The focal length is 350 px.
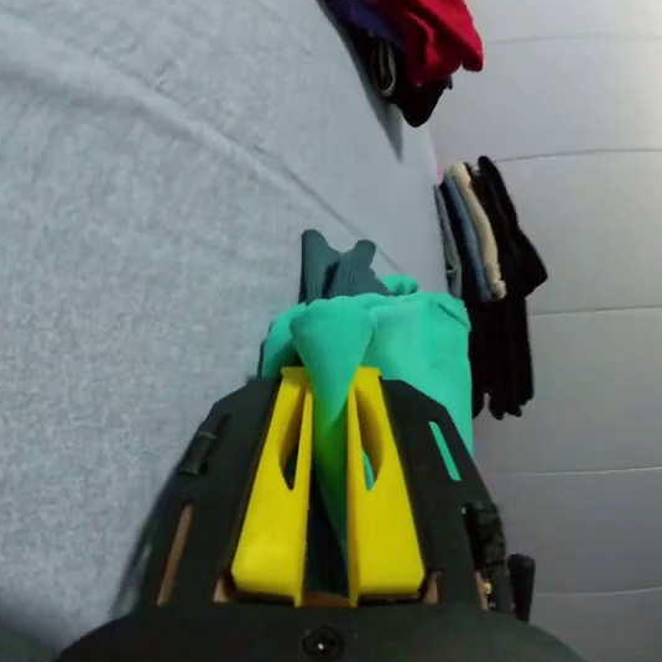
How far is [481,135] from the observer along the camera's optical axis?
1052mm

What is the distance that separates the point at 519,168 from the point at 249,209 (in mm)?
1176

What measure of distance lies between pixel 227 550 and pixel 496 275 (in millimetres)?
780

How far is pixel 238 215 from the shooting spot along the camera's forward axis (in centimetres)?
14.8

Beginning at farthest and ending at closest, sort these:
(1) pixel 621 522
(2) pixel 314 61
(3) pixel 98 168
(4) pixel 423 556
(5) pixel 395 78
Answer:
1. (1) pixel 621 522
2. (5) pixel 395 78
3. (2) pixel 314 61
4. (3) pixel 98 168
5. (4) pixel 423 556

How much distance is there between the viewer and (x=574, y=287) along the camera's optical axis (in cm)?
93.4

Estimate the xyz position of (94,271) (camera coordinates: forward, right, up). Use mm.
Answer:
(86, -67, 19)

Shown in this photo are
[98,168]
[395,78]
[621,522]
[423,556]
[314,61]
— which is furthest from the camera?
[621,522]

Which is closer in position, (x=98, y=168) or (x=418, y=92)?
(x=98, y=168)

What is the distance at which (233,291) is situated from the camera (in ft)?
0.460

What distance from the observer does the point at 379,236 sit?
0.333 metres

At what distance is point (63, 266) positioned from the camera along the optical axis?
7.7 centimetres

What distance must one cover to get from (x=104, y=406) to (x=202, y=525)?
4.6 cm

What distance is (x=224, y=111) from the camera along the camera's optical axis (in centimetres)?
14.4

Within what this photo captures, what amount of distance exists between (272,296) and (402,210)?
329 mm

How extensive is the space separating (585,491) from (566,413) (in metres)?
0.291

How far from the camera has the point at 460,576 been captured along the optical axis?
5.5 cm

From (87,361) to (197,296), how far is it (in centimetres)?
4.9

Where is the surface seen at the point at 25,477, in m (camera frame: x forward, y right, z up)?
(0.059, -0.074, -0.032)

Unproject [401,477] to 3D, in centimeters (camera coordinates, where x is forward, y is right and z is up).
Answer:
(7.9, 1.7, -3.5)

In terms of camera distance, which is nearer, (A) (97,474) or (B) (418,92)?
(A) (97,474)

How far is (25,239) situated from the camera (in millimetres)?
67

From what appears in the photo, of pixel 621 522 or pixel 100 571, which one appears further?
pixel 621 522
